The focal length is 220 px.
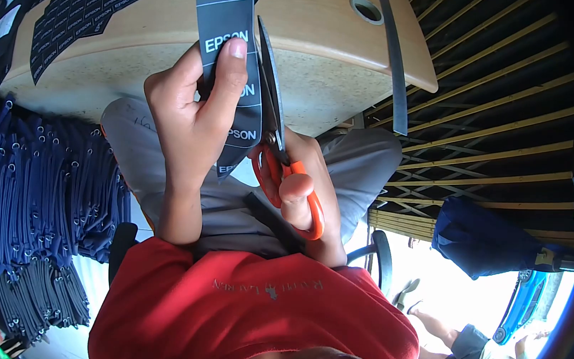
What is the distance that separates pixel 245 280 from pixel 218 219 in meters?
0.137

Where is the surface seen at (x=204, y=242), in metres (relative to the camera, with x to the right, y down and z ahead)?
(-0.146, 0.116, 0.366)

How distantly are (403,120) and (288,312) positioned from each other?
0.969ft

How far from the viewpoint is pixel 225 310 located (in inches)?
8.42

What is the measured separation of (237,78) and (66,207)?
2.491 feet

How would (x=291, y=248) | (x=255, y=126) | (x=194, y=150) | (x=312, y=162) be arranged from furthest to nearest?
(x=291, y=248) > (x=312, y=162) > (x=255, y=126) > (x=194, y=150)

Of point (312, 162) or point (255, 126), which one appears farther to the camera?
point (312, 162)

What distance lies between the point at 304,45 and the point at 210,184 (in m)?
0.310

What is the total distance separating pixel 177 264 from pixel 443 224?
26.54 inches

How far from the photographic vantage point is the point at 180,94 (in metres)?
0.115

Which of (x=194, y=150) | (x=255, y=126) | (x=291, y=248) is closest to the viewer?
(x=194, y=150)

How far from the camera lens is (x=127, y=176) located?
366 millimetres

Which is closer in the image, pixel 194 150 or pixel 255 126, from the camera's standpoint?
pixel 194 150

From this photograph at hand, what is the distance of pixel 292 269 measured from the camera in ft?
1.053

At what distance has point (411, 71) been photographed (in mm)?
289

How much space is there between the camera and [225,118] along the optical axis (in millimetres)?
136

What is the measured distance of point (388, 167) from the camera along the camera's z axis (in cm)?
50.2

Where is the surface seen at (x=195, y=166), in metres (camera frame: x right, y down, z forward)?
(-0.073, -0.010, 0.165)

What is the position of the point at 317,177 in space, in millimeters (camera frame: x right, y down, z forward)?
(28, -2, 196)

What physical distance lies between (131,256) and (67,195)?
0.506 metres

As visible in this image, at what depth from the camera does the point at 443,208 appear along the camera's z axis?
565 mm

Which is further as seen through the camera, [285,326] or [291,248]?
[291,248]

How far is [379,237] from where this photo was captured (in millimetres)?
479
